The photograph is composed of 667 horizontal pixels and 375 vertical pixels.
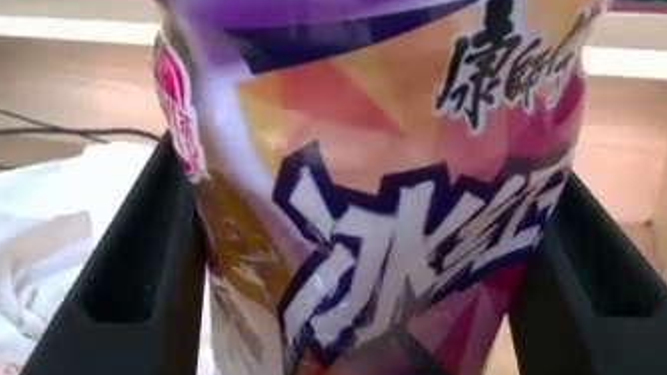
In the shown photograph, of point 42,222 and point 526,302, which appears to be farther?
point 42,222

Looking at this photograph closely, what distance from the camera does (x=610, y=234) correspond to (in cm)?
9.4

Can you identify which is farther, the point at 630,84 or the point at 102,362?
the point at 630,84

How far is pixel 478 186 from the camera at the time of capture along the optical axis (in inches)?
3.06

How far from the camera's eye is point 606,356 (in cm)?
7.8

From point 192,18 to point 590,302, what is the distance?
2.33 inches

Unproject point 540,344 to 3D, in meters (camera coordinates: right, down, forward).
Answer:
(0.029, 0.022, 0.093)

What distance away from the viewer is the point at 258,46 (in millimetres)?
66

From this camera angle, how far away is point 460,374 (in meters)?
0.099

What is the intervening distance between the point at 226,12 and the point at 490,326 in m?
0.060

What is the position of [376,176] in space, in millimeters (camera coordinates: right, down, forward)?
(5, -1, 73)

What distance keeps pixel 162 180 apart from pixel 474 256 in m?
0.049

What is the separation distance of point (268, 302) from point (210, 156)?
0.074ft

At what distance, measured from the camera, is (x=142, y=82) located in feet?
2.320

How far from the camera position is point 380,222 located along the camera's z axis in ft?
0.252

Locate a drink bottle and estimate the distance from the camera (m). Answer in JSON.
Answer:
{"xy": [386, 90], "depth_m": 0.067}

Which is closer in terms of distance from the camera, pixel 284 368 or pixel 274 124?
pixel 274 124

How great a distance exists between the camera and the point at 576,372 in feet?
0.268
